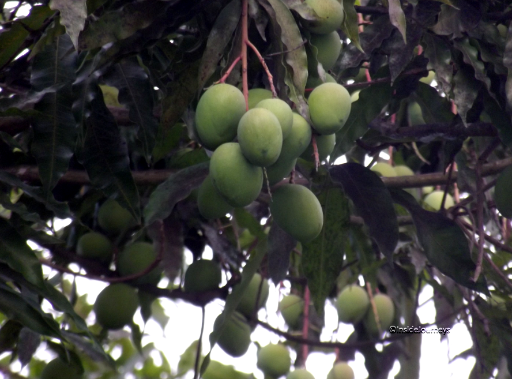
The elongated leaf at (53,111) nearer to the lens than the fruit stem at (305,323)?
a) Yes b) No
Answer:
a
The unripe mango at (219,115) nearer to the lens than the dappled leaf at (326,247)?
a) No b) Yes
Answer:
b
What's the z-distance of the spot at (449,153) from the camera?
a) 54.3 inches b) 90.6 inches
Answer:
a
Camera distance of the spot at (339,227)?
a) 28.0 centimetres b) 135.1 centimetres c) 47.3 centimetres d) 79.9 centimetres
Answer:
b
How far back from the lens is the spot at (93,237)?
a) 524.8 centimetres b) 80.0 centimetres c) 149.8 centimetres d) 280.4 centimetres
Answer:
c
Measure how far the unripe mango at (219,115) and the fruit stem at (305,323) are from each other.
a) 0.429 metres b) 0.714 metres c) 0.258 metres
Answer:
b
